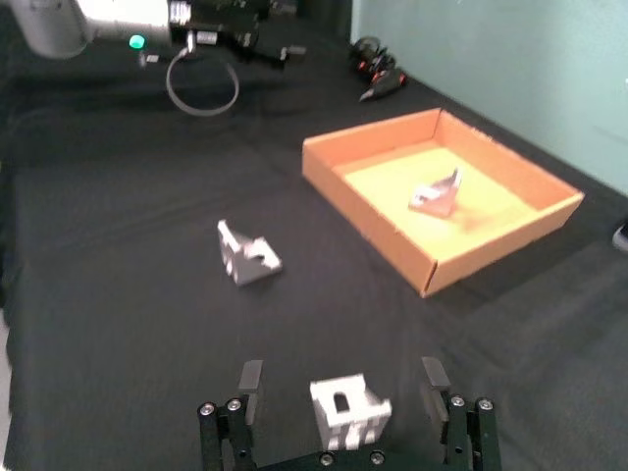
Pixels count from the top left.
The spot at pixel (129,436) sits 223 millimeters from the camera.
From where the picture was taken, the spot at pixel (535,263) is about 354 millimeters away.
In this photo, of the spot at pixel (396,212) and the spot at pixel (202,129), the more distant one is the spot at pixel (202,129).
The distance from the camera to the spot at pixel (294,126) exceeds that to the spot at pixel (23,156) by 94 millimeters.
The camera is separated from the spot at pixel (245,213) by 374 millimeters.
